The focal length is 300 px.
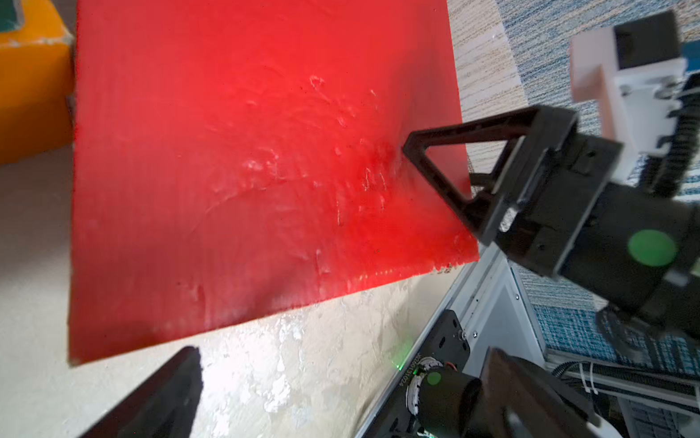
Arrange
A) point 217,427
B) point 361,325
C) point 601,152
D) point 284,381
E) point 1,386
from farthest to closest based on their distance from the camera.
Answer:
1. point 361,325
2. point 284,381
3. point 217,427
4. point 1,386
5. point 601,152

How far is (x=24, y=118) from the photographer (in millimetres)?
129

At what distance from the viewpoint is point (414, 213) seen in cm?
18.6

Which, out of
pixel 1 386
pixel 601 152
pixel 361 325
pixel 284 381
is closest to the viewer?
pixel 601 152

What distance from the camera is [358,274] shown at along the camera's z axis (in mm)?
151

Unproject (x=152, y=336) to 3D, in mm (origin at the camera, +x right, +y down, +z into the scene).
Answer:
(-61, 33, 94)

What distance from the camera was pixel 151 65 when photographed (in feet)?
0.332

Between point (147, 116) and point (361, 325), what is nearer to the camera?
point (147, 116)

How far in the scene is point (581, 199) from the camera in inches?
5.13

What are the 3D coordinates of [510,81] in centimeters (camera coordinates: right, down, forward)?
(23.4, -18.9, 42.5)

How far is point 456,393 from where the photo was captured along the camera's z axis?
29.9 cm

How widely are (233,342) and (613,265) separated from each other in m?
0.237

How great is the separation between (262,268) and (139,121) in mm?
64

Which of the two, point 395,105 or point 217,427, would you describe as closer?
point 395,105

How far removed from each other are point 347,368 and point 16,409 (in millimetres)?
221

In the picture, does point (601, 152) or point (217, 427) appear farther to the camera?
point (217, 427)

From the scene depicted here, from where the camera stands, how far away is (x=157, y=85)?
0.102 meters

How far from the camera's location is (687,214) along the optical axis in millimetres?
134

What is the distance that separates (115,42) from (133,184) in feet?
0.150

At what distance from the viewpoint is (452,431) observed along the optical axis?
28.6cm

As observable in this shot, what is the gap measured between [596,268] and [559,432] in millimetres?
109

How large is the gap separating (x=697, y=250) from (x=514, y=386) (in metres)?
0.113

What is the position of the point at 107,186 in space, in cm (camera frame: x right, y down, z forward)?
(-7.4, -1.0, 9.0)
